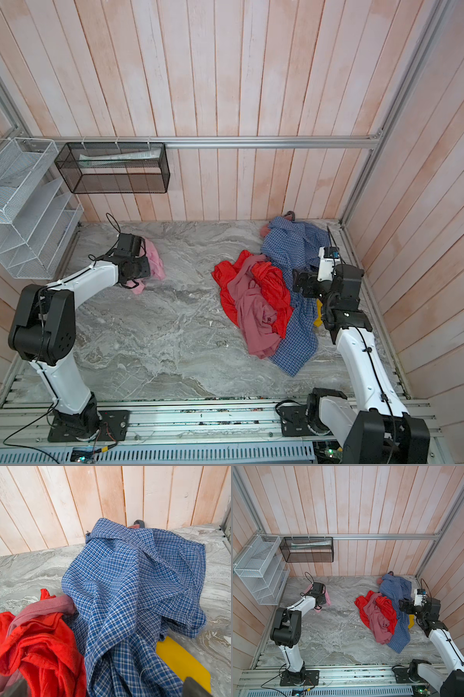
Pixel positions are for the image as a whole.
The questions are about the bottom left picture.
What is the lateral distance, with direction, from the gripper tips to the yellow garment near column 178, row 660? Right 0.104 m.
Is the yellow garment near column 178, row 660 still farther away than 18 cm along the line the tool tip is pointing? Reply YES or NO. NO.
